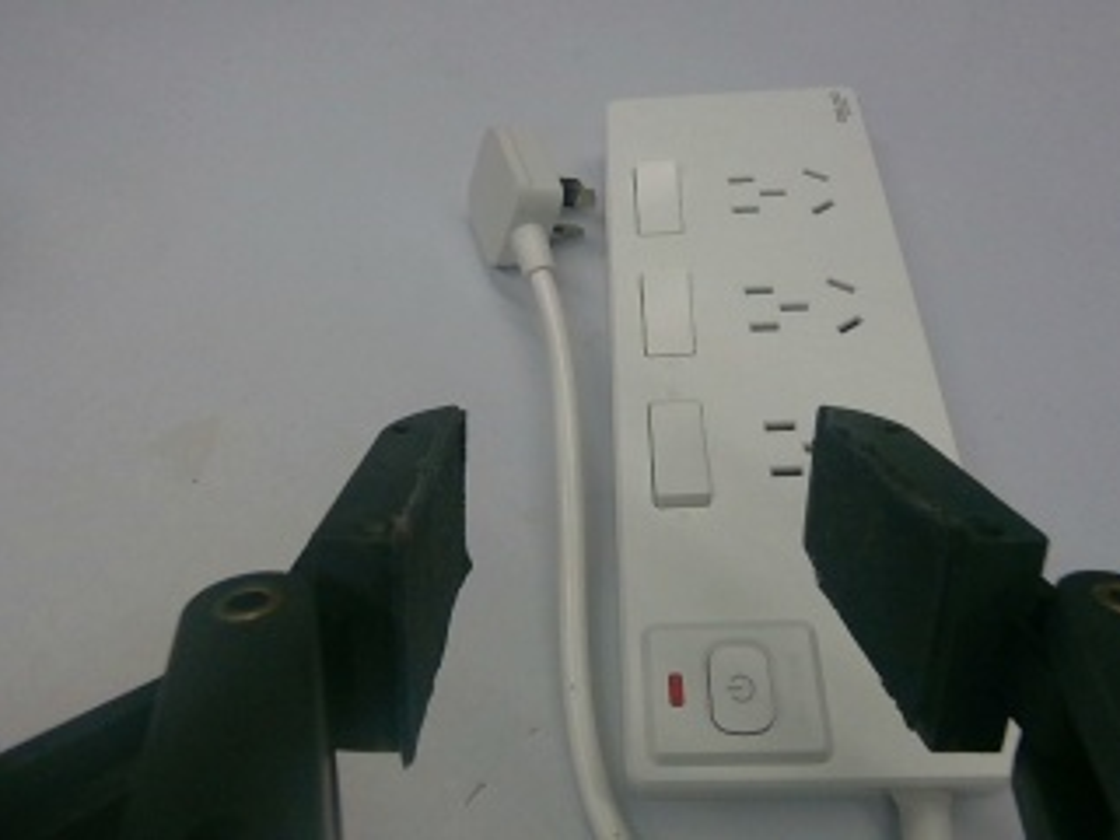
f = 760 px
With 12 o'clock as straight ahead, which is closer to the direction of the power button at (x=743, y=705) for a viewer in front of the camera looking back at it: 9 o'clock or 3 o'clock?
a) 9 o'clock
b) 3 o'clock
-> a)
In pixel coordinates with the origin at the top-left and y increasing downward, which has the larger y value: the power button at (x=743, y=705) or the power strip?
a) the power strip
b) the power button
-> b)
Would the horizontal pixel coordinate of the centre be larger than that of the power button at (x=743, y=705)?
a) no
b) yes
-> a)
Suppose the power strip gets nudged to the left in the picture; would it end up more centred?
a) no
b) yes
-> b)
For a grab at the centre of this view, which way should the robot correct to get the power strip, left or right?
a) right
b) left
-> a)
